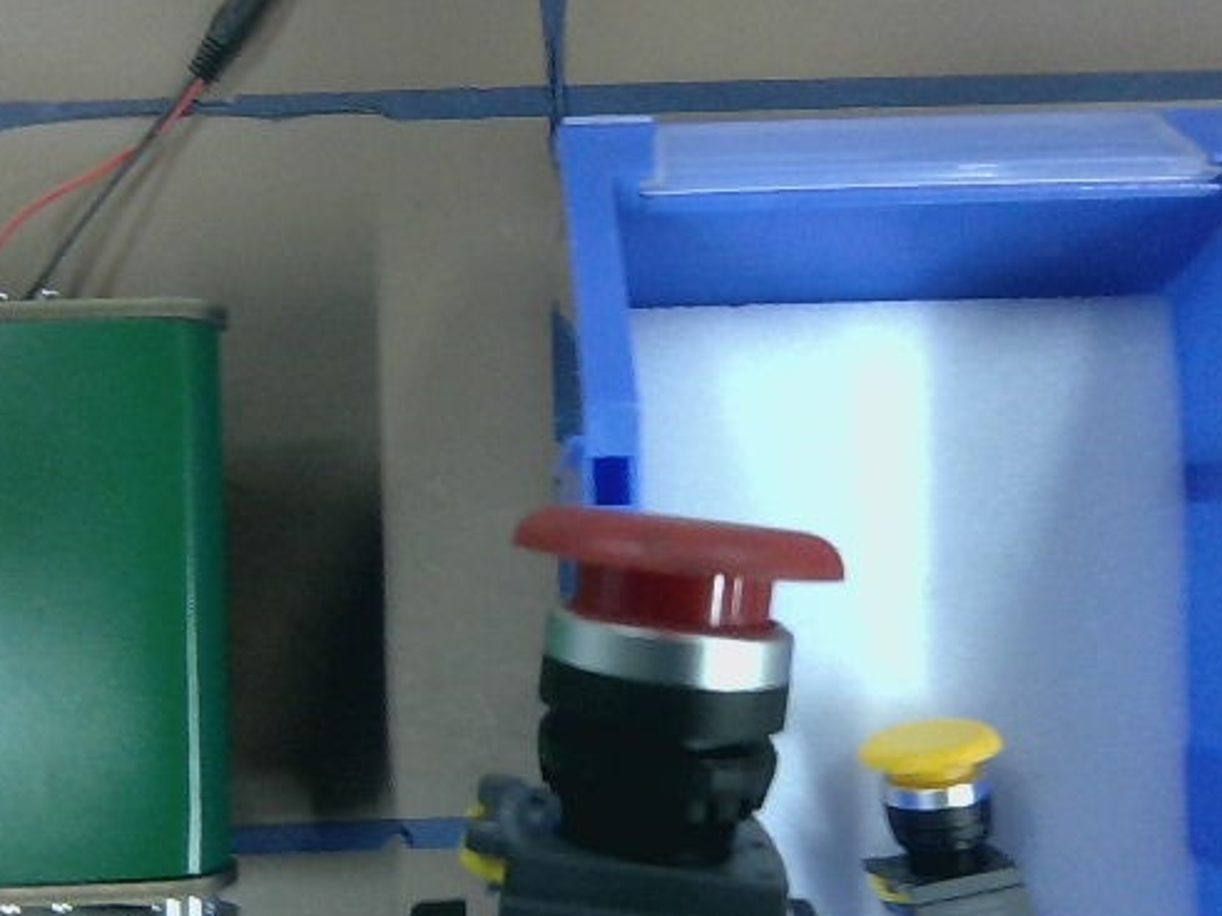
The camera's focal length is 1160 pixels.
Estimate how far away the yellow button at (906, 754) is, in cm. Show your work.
Actual size ≈ 3.6 cm
Edge pixels: (859, 754), (994, 754)
Size in pixels = 994 − 859 = 135 px
Distance = focal length × actual size ÷ size in pixels = 1160 × 3.6 ÷ 135 = 30.9 cm
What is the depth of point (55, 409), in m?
0.308
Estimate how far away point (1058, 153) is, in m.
0.321
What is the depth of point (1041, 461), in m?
0.355
